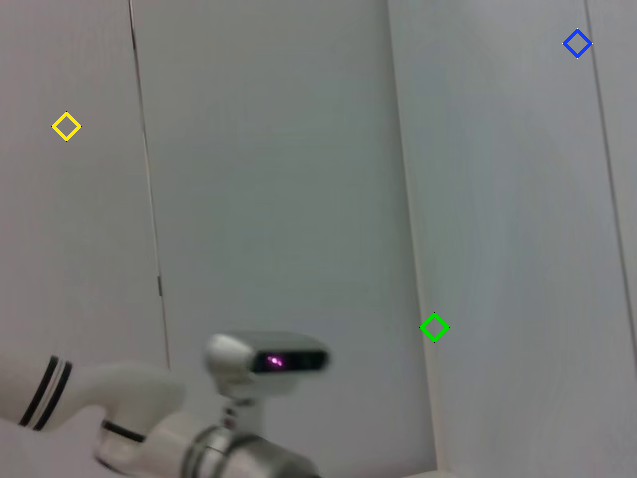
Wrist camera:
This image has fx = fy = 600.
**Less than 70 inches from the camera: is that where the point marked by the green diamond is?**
yes

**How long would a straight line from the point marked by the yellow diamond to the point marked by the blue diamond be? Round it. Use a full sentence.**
Between the point marked by the yellow diamond and the point marked by the blue diamond, the distance is 22 inches.

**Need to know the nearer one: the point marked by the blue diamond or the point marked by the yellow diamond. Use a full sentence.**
Of the point marked by the yellow diamond and the point marked by the blue diamond, the one nearer the lens is the point marked by the blue diamond.

